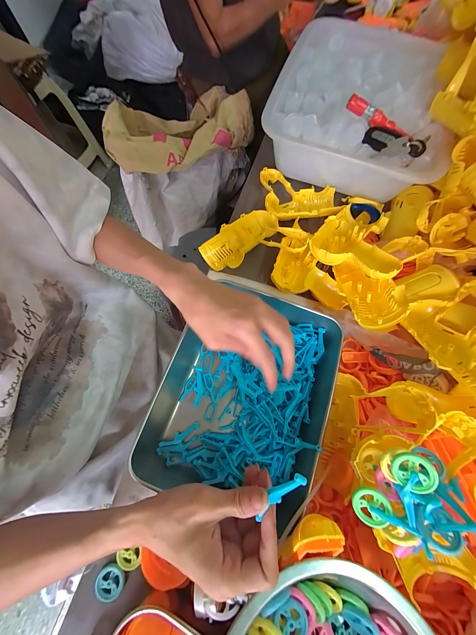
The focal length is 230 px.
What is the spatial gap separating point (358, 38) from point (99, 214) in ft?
1.98

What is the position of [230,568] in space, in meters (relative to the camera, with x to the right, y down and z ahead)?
(-0.006, 0.187, 0.168)

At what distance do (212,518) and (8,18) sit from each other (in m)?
1.70

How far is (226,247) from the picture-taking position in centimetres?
37.9

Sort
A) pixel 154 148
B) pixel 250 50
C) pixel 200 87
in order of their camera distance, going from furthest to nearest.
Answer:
pixel 200 87 > pixel 250 50 > pixel 154 148

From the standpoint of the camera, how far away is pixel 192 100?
2.721 ft

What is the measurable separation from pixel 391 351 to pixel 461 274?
0.15 meters

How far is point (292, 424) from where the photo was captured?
0.936ft

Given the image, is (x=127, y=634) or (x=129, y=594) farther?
(x=129, y=594)

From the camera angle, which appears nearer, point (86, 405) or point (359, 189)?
point (86, 405)

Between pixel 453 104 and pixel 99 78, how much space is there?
1619 millimetres

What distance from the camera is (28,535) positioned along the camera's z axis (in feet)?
0.78

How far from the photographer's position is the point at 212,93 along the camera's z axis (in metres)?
0.72

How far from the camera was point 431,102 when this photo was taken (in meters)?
0.35

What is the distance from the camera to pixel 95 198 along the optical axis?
305 mm

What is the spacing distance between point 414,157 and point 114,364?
579 millimetres

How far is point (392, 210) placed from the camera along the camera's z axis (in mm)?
395

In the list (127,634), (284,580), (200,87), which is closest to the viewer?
(284,580)

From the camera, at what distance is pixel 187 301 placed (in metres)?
0.23

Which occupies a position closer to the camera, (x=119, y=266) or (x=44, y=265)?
(x=44, y=265)

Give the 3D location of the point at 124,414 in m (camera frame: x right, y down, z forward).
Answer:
(-0.190, 0.163, 0.379)

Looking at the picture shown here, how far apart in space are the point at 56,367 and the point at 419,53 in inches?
32.62

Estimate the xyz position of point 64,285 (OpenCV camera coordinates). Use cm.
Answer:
(-23.7, -4.4, 30.9)
